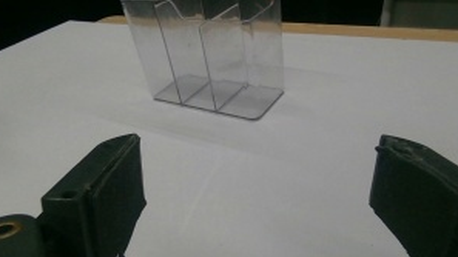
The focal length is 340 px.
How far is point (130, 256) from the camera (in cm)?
19.7
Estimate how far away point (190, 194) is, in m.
0.230
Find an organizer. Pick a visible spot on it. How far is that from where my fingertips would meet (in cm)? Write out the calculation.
Where the fingertips would meet: pixel (257, 173), depth ≈ 11.2 cm
Organizer: pixel (205, 22), depth ≈ 24.9 cm
Forward = object depth - fingertip depth = 24.9 - 11.2 = 13.7 cm
Right of the fingertips ≈ -2.7 cm
Down from the fingertips ≈ -10.3 cm
Total distance = √(forward² + right² + down²) = √(13.7² + (-2.7)² + (-10.3)²) = 17.4 cm
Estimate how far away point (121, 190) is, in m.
0.084
